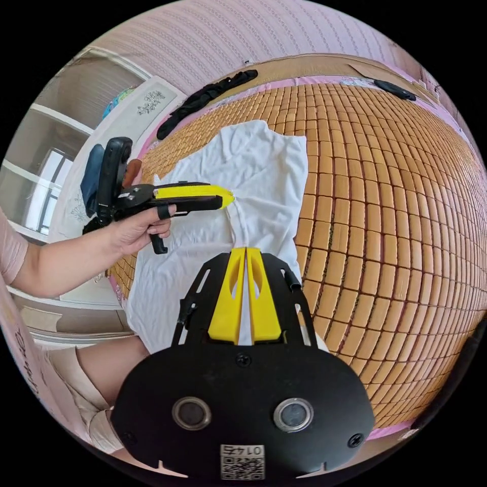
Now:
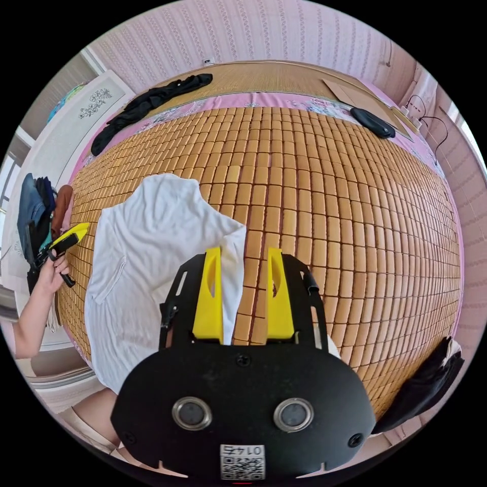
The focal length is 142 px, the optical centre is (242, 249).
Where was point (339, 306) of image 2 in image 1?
[395, 200]
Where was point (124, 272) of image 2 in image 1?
hidden
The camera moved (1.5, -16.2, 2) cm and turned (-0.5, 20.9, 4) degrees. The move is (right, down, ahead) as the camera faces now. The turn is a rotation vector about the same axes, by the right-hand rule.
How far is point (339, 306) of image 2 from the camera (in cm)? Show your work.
In image 1: (395, 200)
Lens distortion: too large to triangulate
Depth by eye ≈ 16.5 cm
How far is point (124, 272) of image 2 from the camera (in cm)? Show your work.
In image 1: hidden, so can't triangulate
Depth by eye ≈ 22.5 cm
